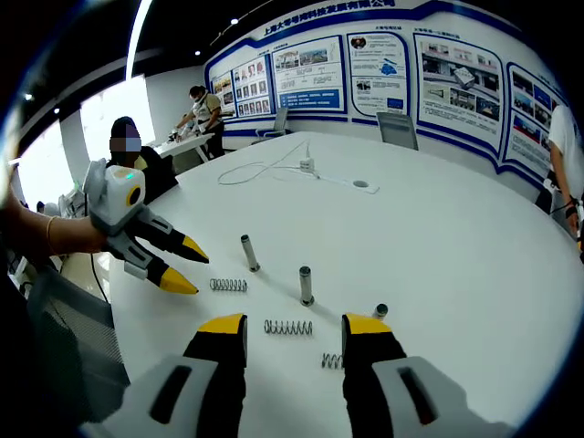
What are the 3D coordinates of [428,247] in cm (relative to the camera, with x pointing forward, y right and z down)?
(26.7, 22.4, 3.7)

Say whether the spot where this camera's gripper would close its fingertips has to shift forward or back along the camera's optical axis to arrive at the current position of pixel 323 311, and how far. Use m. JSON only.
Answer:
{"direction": "forward", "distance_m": 0.081}

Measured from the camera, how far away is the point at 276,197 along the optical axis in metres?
0.44

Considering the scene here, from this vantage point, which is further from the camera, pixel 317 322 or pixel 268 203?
pixel 268 203

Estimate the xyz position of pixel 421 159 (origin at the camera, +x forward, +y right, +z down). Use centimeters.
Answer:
(66.5, 54.3, -28.8)

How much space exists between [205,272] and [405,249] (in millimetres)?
316

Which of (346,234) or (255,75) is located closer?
(346,234)

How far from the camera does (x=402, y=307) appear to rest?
19.3 centimetres

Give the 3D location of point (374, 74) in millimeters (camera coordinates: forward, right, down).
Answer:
(1452, 850, -1631)

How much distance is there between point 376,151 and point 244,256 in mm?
715

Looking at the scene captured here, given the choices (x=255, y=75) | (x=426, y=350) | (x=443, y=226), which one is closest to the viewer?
(x=426, y=350)

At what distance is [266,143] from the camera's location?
955 mm

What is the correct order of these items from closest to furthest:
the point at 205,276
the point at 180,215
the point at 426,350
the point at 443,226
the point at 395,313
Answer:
1. the point at 426,350
2. the point at 395,313
3. the point at 205,276
4. the point at 443,226
5. the point at 180,215

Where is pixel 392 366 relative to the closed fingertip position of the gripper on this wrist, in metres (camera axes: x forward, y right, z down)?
(-0.079, 0.029, -0.013)

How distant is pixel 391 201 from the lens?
15.49 inches

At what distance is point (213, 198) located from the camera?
475mm

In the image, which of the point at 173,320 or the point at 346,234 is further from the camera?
the point at 346,234

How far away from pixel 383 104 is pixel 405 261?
2.09 m

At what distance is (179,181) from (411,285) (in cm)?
79.6

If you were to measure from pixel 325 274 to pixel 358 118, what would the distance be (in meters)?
2.25

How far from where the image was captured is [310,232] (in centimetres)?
32.8

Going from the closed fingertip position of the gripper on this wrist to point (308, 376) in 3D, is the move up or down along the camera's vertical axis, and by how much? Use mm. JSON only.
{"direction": "down", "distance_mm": 85}

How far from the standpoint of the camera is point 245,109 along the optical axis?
3.09m

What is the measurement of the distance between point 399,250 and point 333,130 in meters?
2.38

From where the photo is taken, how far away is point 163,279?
0.17 m

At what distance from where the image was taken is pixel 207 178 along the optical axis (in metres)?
0.61

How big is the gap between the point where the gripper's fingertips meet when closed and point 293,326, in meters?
0.08
